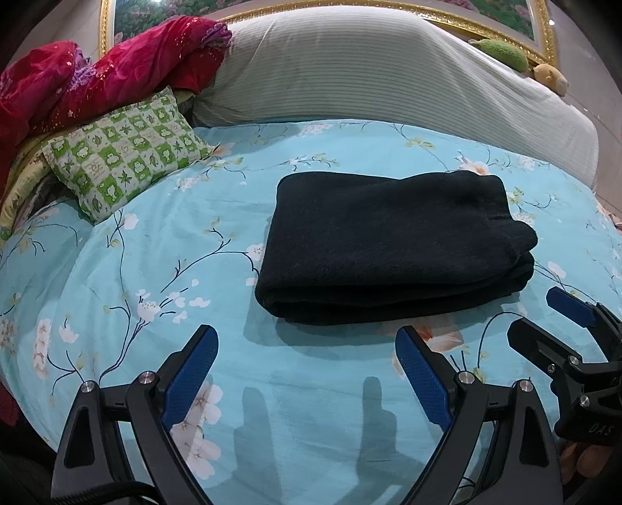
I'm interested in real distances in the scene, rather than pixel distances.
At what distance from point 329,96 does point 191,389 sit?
0.620 m

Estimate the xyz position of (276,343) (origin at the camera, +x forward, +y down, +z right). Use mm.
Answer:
(151, 53, -20)

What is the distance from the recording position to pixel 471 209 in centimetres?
17.6

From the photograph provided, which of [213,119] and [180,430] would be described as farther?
[213,119]

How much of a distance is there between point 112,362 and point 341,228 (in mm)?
204

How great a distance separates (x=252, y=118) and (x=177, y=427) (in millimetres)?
677

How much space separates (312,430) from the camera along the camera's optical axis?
0.348ft

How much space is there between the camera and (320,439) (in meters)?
0.102

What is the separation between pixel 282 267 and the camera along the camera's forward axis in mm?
138

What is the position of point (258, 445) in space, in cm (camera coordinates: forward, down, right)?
(9.9, 9.7, -2.5)

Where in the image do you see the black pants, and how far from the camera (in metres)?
(389,249), 0.144 metres

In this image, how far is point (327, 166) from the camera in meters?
0.379

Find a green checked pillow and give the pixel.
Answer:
(124, 163)

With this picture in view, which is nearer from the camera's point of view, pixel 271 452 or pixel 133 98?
pixel 271 452

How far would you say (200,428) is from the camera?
0.103 metres

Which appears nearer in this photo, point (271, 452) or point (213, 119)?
point (271, 452)

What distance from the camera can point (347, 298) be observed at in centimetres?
14.0

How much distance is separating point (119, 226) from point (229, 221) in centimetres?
16.8

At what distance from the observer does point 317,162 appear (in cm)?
39.2

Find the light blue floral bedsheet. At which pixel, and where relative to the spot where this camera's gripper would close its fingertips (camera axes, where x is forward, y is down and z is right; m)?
(156, 241), offset (0.116, -0.060, -0.178)

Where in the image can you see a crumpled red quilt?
(97, 78)

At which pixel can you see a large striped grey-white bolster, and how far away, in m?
(389, 89), 0.441 m
